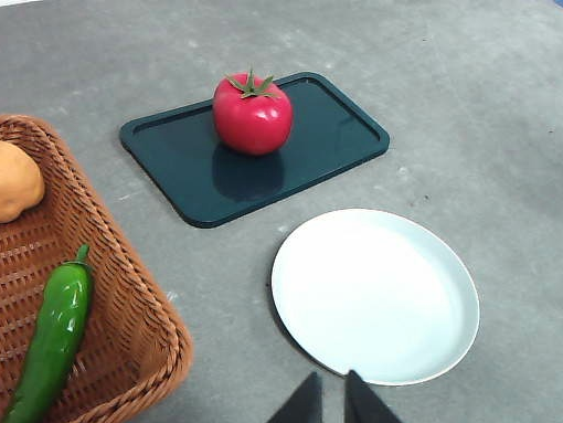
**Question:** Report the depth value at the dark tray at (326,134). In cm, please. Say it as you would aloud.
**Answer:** fifty-nine centimetres

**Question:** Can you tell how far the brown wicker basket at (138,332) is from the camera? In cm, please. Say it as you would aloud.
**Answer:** thirty-six centimetres

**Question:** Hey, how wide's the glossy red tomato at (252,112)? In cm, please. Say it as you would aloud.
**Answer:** eight centimetres

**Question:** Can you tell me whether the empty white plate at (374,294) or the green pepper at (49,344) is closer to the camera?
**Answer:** the green pepper

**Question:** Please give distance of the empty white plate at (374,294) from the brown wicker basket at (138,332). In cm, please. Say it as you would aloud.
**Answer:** twenty centimetres

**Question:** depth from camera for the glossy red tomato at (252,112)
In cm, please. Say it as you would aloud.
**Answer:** forty-nine centimetres

